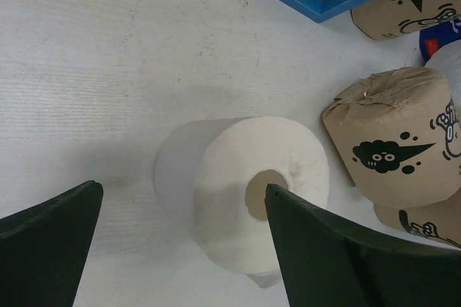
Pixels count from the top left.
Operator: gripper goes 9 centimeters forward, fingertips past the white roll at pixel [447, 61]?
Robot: no
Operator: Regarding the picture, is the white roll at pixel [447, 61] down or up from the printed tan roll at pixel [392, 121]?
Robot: up
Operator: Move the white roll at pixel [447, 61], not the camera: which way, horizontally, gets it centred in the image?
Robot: left
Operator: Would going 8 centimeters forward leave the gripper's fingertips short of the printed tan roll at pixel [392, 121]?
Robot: yes
